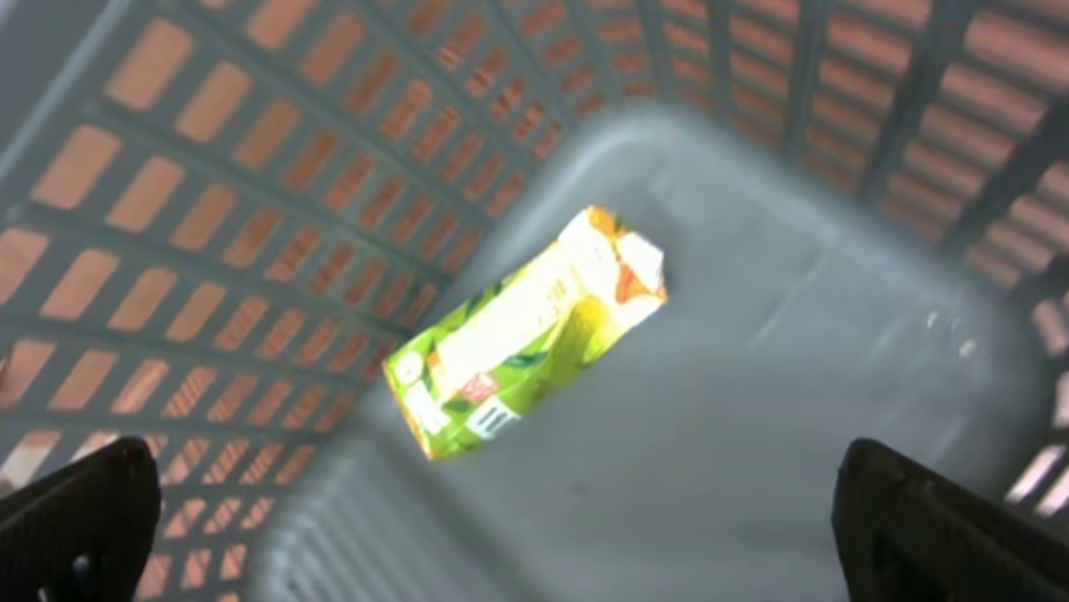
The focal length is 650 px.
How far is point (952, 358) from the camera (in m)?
0.26
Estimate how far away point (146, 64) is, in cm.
18.0
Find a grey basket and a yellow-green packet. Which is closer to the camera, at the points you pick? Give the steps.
Grey basket: at (207, 163), depth ≈ 21.1 cm
Yellow-green packet: at (519, 340), depth ≈ 28.6 cm
Depths: 21.1 < 28.6
Closer to the camera: grey basket
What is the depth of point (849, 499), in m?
0.09
